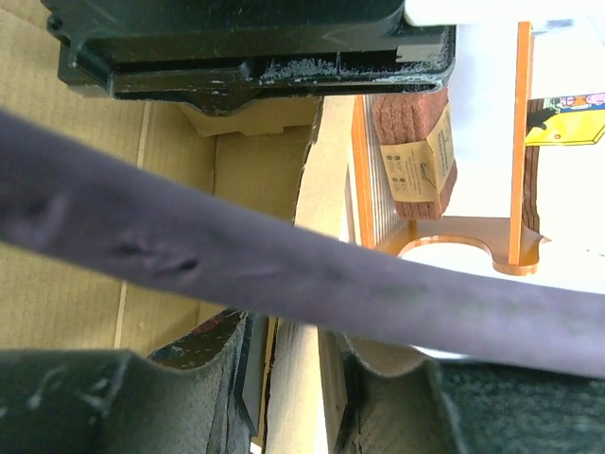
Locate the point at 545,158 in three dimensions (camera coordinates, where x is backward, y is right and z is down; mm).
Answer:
(-326, 217, -64)

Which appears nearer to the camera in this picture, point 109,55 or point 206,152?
point 109,55

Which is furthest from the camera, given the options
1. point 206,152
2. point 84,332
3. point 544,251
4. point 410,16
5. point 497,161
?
point 497,161

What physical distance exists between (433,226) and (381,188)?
0.349 ft

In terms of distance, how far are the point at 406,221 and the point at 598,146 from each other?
0.222m

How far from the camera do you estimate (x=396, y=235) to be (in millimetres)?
465

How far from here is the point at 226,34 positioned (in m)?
0.076

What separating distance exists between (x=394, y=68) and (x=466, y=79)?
0.530 m

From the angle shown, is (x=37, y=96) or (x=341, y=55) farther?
(x=37, y=96)

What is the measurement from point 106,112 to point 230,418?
0.484 ft

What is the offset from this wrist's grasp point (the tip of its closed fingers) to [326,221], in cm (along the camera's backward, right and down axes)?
(-1.3, 1.4, -2.4)

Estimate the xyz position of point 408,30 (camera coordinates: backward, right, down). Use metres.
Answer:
(-0.074, 0.022, -0.040)

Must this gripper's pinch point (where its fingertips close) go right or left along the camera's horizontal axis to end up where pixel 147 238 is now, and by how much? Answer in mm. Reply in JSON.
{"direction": "left", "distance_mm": 22}

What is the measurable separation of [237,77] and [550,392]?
3.55 inches

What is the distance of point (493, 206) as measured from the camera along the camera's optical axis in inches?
22.46

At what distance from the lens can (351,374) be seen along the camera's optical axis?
66mm

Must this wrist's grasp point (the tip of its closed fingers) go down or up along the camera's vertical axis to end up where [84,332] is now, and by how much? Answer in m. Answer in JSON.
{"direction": "down", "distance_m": 0.024}

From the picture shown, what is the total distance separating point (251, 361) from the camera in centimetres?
9.4

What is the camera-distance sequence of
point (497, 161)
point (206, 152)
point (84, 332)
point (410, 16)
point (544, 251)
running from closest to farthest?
point (410, 16) → point (84, 332) → point (206, 152) → point (544, 251) → point (497, 161)

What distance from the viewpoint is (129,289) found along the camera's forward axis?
0.178 m

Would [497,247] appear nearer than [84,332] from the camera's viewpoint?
No

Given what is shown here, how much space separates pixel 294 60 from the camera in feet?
0.308

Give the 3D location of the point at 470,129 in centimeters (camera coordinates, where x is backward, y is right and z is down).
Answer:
(-55.7, 25.4, -15.3)

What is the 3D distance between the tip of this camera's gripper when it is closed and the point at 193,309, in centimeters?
9.0

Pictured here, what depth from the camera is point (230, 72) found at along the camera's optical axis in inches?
3.62

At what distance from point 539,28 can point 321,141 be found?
333 millimetres

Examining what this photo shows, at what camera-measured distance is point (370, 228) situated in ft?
1.251
